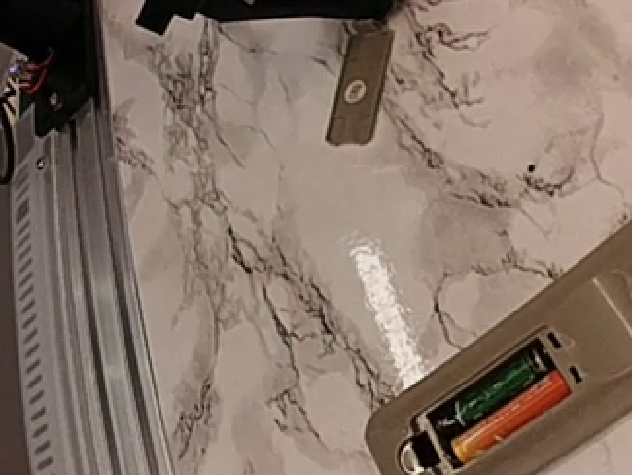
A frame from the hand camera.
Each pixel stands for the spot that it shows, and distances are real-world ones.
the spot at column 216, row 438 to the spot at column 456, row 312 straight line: 12.6 centimeters
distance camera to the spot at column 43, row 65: 48.2 centimeters
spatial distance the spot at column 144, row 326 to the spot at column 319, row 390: 12.0 centimeters
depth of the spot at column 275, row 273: 29.8 centimeters
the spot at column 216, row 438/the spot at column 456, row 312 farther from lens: The spot at column 216, row 438
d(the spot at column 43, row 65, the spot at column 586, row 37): 40.6 centimeters
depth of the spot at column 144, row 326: 34.4 centimeters
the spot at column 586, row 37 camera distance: 23.6 centimeters
